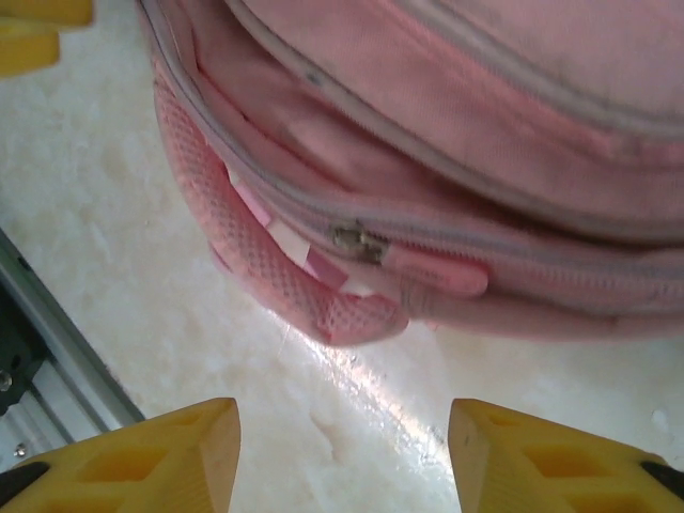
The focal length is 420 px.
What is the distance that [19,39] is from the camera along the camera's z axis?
0.535ft

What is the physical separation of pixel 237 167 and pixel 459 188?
0.068 meters

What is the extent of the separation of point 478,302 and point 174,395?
192 mm

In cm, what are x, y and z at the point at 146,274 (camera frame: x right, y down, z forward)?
(-11.4, 0.8, 24.5)

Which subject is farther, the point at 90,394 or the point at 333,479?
the point at 90,394

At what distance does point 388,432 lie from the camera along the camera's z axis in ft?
0.640

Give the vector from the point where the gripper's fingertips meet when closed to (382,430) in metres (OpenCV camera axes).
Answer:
(0.018, 0.044, 0.103)

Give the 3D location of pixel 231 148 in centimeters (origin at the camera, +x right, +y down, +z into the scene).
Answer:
(-3.4, -3.5, 12.9)

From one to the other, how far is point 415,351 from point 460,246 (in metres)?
0.089

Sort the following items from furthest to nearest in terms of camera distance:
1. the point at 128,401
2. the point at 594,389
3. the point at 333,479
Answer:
1. the point at 128,401
2. the point at 333,479
3. the point at 594,389

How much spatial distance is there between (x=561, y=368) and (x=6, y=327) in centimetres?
33.2

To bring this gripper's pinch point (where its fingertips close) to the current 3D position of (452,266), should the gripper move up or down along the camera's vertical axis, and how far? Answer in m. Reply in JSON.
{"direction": "up", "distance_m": 0.034}

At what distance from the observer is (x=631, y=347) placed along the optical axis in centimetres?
16.0

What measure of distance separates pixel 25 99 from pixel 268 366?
0.247m

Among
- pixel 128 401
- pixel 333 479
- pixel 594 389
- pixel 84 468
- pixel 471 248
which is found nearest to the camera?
pixel 84 468

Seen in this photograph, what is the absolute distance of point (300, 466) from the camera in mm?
212

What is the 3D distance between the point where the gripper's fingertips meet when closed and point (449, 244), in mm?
53

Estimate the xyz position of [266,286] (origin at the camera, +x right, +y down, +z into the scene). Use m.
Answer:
(-0.025, 0.009, 0.141)

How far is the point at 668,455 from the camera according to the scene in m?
0.157

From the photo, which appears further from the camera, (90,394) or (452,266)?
(90,394)

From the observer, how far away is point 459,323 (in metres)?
0.124

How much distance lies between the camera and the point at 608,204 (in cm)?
11.6

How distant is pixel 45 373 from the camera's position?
0.280m

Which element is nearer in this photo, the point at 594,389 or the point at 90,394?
the point at 594,389

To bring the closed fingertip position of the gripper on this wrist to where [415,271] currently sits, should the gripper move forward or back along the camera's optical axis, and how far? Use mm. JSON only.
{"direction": "forward", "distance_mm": 25}

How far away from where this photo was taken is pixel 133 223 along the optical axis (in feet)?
0.813

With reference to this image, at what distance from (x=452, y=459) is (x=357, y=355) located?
110mm
